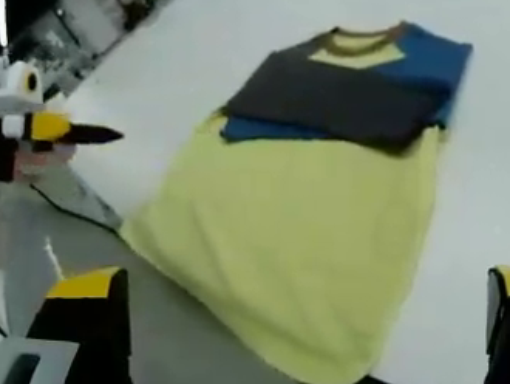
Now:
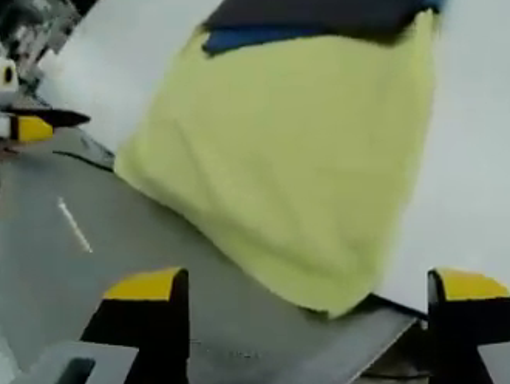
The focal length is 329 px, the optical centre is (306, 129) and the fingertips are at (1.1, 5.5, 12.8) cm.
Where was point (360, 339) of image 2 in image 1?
out of view
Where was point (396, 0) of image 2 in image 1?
[406, 113]
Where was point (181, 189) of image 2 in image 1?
[191, 268]
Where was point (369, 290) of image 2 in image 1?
[366, 372]
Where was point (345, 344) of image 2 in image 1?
out of view
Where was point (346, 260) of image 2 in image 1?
[345, 346]
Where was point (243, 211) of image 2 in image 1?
[251, 295]
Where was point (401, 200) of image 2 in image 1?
[398, 297]
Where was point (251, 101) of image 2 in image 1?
[265, 195]
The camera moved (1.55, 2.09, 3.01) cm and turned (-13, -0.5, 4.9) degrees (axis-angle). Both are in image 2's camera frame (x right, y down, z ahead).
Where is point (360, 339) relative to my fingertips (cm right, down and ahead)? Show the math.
Match in image 1: out of view, so can't triangulate
Estimated depth ≈ 15.0 cm
Right of the camera ≈ 2.9 cm
Down from the camera ≈ 11.4 cm
Offset = (right, down, depth) - fingertips = (2.9, 11.4, 15.0) - (1.1, 5.5, 12.8) = (1.8, 5.9, 2.2) cm
Would closing now pinch that exact spot? no
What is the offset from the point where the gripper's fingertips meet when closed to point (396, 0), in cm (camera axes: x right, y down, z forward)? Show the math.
Match in image 1: (406, 113)
Lens distortion: too large to triangulate
Estimated depth ≈ 27.0 cm
Right of the camera ≈ 8.0 cm
Down from the camera ≈ -11.5 cm
Offset = (right, down, depth) - fingertips = (8.0, -11.5, 27.0) - (1.1, 5.5, 12.8) = (6.9, -17.0, 14.2) cm
Would closing now pinch that exact spot? no
